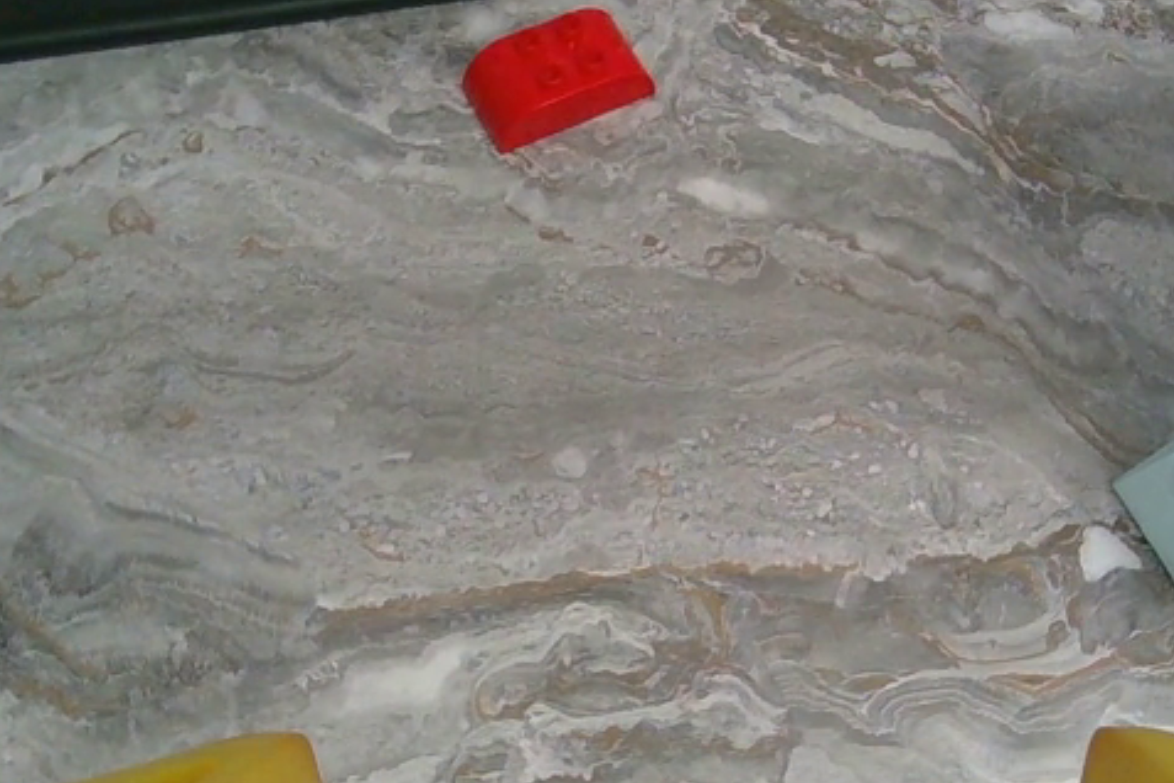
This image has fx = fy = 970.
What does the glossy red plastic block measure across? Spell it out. four centimetres
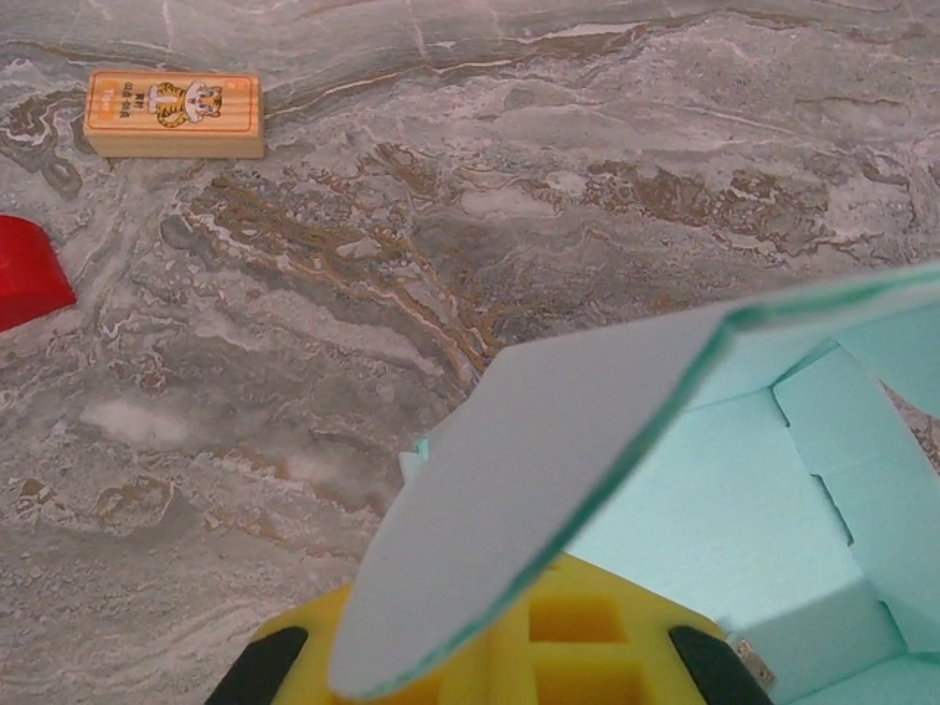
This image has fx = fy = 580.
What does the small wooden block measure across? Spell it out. three centimetres
